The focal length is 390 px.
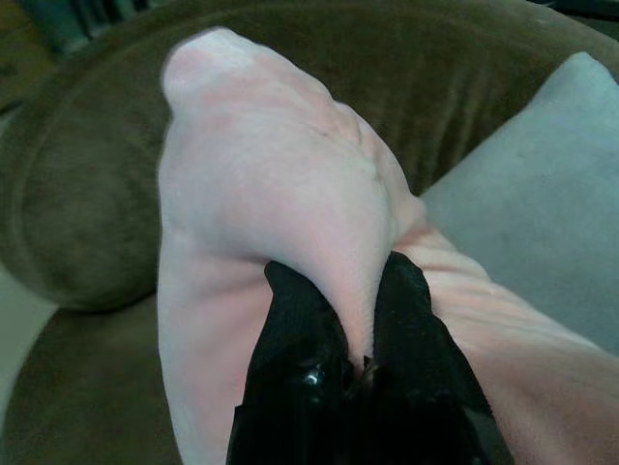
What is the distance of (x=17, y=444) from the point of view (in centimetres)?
47.9

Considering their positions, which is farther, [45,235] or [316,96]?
[45,235]

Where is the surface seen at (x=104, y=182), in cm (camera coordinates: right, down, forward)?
(-25.1, -5.8, 47.6)

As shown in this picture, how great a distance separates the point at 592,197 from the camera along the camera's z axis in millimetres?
278

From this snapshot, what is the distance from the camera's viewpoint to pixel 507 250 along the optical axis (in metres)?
0.292

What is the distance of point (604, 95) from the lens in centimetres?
31.9

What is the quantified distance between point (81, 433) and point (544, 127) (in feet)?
1.938

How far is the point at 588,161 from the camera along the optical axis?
0.958 feet

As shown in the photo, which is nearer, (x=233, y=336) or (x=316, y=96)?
(x=233, y=336)

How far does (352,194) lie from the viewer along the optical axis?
0.077 m

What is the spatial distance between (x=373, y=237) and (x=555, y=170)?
0.949 ft

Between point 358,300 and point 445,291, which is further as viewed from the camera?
point 445,291

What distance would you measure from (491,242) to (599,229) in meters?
0.067

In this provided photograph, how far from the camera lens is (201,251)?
0.362ft

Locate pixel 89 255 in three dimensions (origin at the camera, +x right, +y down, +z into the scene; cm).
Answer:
(-28.5, 3.2, 50.3)

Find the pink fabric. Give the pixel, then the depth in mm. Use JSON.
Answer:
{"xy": [291, 194], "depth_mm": 79}

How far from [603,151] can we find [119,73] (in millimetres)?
486

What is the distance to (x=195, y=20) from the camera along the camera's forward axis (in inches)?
18.40
